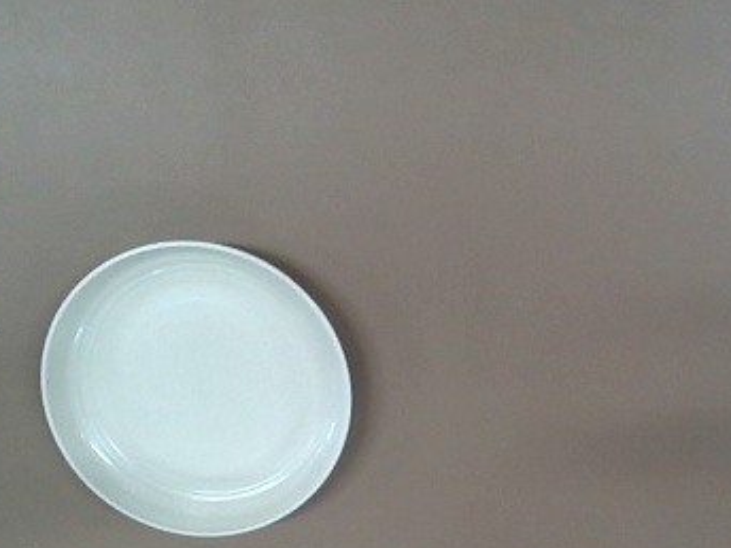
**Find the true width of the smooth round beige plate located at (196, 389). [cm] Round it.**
It's about 20 cm across.

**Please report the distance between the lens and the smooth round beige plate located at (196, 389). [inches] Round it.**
It's about 22 in away.

